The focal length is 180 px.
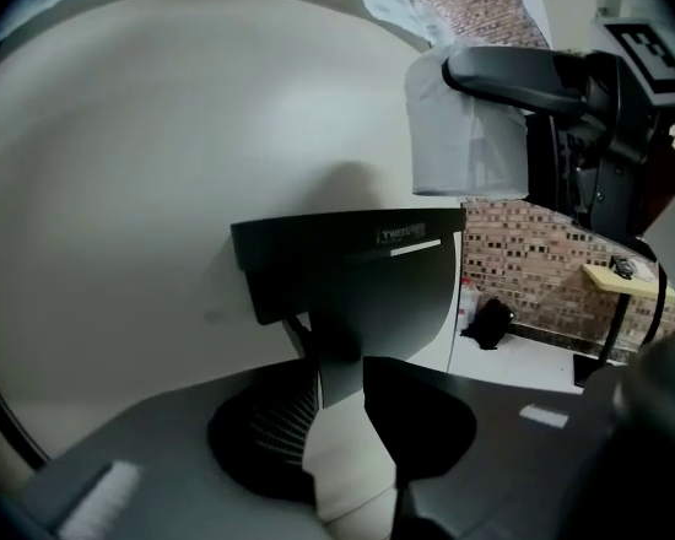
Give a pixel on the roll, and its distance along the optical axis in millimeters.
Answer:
(471,131), 77 millimeters

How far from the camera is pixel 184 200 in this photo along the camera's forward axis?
0.394 feet

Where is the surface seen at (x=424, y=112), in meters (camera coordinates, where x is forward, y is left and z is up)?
(0.095, -0.058, 0.107)

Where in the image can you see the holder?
[354,282]

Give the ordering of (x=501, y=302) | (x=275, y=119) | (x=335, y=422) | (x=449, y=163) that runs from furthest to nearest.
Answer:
(x=501, y=302) > (x=335, y=422) > (x=275, y=119) > (x=449, y=163)

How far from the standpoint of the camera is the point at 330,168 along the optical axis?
179 mm

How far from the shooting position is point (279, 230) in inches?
2.69

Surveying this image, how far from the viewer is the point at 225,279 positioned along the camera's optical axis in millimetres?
144

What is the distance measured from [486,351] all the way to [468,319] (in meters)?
0.340

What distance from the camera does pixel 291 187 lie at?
0.162 metres

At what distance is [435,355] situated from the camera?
0.362 m

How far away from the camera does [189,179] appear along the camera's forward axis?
0.119 metres

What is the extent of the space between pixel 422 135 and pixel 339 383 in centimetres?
17.1

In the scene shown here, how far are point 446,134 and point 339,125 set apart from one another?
13.3 cm

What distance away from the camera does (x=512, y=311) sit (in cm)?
124.9

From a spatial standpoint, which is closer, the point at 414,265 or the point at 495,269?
the point at 414,265

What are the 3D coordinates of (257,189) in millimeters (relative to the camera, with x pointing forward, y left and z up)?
(148, 70, 70)

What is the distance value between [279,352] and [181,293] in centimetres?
10.7

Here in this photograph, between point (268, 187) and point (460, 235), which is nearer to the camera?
point (268, 187)
